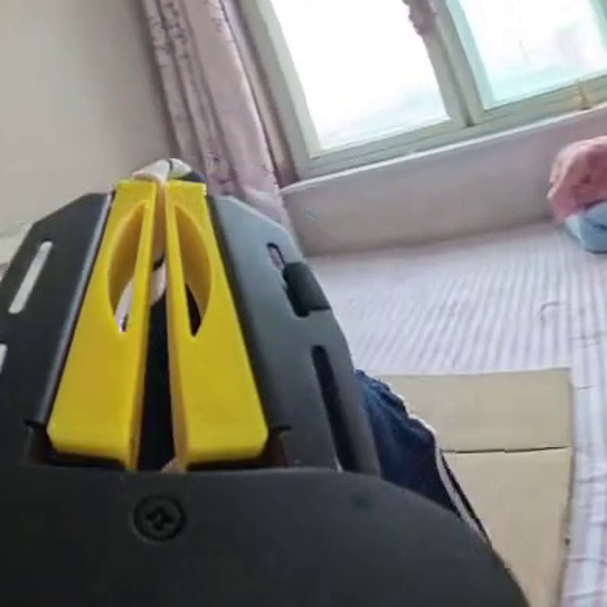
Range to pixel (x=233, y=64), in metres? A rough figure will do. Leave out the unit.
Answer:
2.38
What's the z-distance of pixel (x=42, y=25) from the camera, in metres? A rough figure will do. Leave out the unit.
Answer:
1.80
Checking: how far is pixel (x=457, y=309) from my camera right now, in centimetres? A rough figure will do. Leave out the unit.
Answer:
173
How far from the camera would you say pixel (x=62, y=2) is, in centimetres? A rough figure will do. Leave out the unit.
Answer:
191
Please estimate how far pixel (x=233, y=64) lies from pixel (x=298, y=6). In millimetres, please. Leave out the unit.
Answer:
730
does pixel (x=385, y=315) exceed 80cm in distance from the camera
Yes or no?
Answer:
yes
